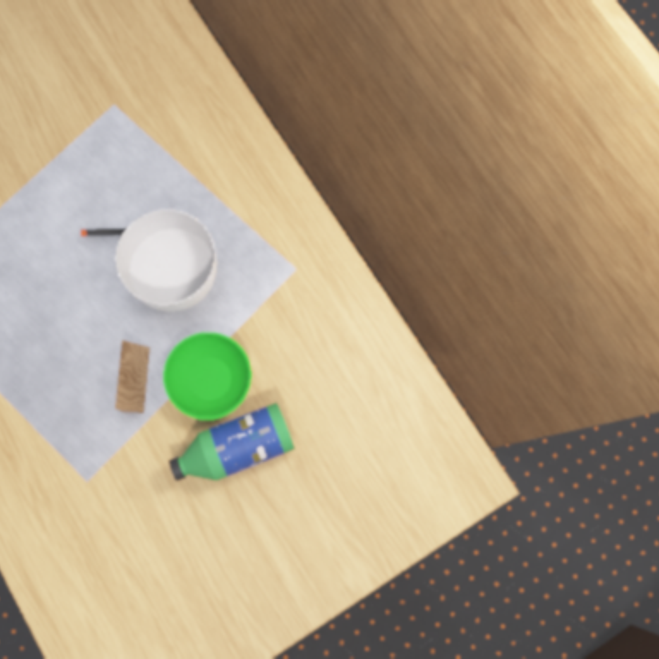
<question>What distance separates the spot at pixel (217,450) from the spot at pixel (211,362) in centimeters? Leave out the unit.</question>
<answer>14.0</answer>
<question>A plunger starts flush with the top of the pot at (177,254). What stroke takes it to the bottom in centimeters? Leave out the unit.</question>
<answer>5.7</answer>
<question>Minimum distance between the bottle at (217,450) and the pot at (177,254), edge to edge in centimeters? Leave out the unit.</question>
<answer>16.9</answer>
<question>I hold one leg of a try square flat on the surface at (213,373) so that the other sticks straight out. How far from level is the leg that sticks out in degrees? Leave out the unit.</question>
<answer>90</answer>
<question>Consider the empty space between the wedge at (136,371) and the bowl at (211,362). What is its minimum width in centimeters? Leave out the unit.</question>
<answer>3.9</answer>
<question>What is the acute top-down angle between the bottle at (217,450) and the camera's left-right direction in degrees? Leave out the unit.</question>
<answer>22</answer>
